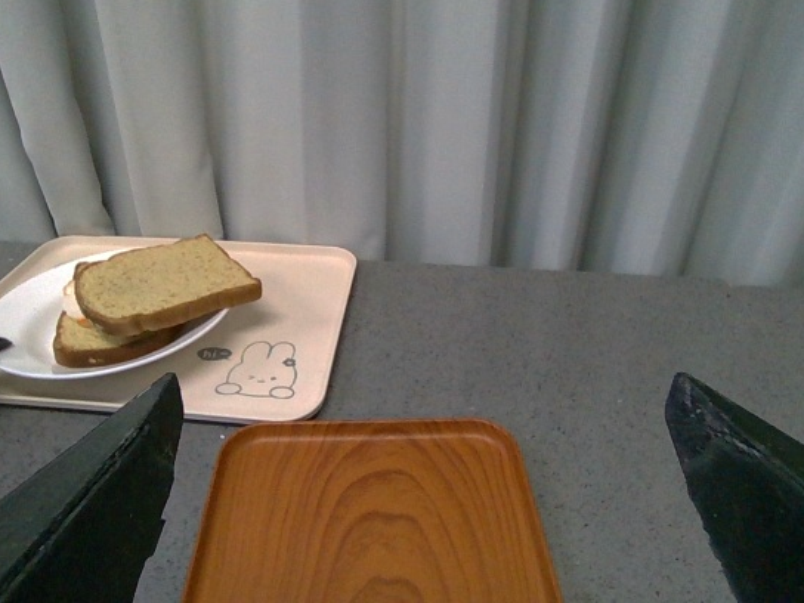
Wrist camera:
distance camera the orange tray near (x=325, y=510)

0.406 m

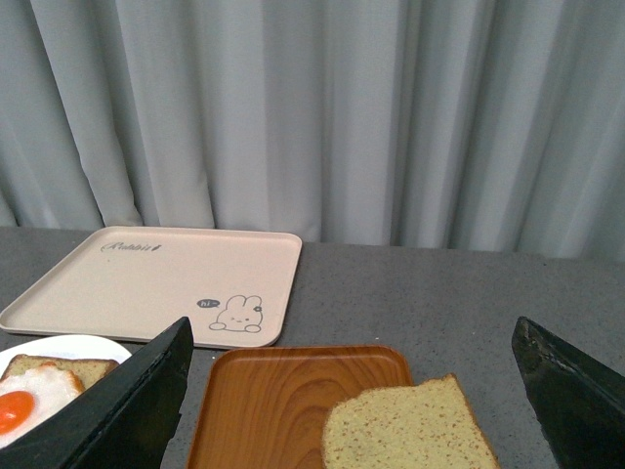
distance camera the orange tray near (x=270, y=398)

0.418 m

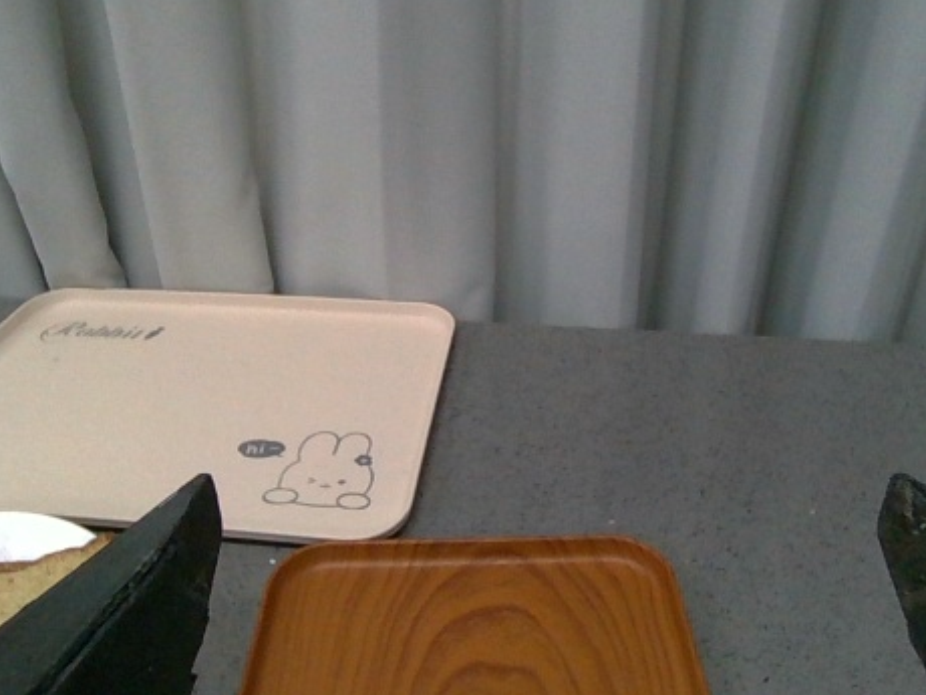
distance camera the orange tray near (x=415, y=661)

0.406 m

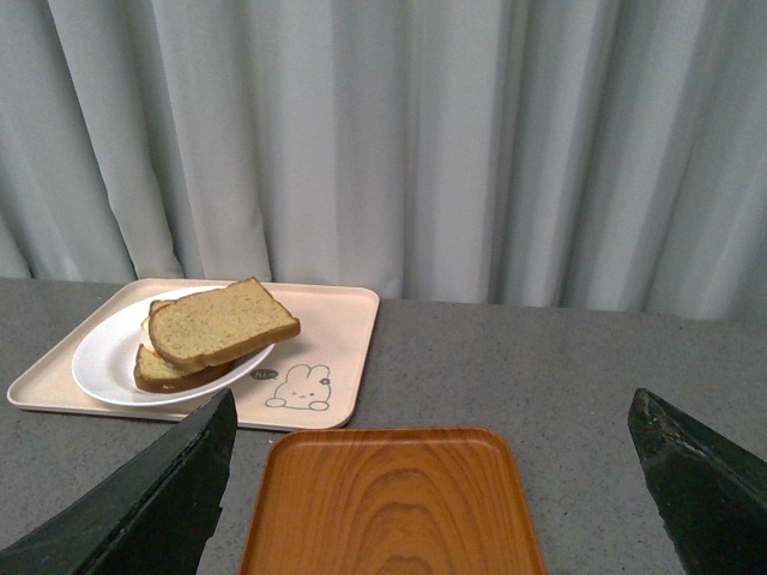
distance camera the orange tray near (x=357, y=502)

0.404 m

